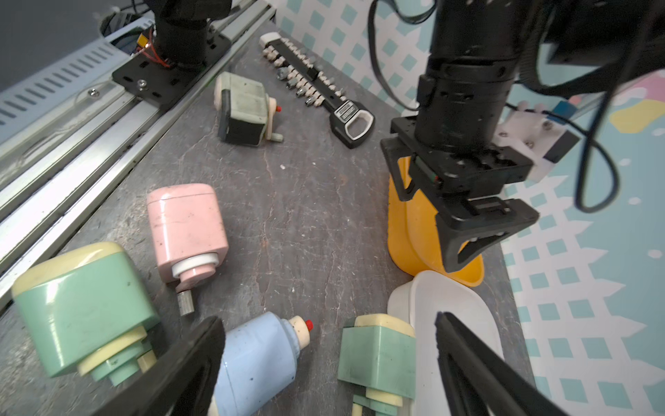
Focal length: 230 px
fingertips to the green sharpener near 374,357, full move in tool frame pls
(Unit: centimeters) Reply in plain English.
You'd move 4.5 cm right, 14.1 cm down and 7.8 cm forward.
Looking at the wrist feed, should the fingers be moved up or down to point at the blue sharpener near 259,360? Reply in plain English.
Down, as the camera sees it.
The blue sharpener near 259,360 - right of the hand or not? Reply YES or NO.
NO
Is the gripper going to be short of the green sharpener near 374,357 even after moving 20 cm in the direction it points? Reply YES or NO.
NO
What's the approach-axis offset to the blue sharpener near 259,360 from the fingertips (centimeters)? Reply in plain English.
4.0 cm ahead.
